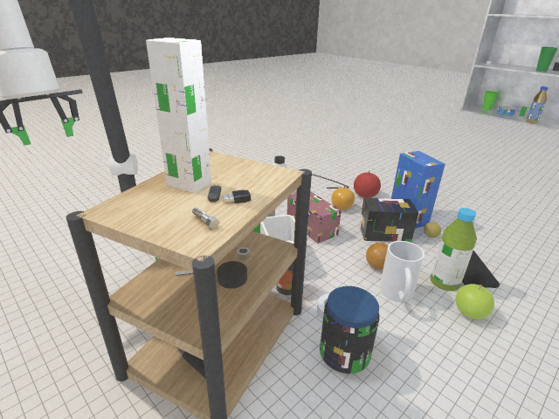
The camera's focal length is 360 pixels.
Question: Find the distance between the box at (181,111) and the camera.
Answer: It's about 41.9 cm away.

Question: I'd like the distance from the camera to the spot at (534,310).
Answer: Estimated at 69.7 cm.

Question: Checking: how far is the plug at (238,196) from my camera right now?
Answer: Depth: 44.4 cm.

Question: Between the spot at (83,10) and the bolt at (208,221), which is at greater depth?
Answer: The spot at (83,10) is farther.

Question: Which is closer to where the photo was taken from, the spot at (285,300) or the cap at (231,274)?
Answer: The cap at (231,274) is nearer.

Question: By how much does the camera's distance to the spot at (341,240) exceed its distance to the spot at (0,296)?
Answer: Around 19.3 cm, I think.

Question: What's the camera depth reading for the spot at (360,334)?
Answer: Estimated at 51.8 cm.

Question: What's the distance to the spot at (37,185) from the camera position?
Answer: 110.5 cm or so.

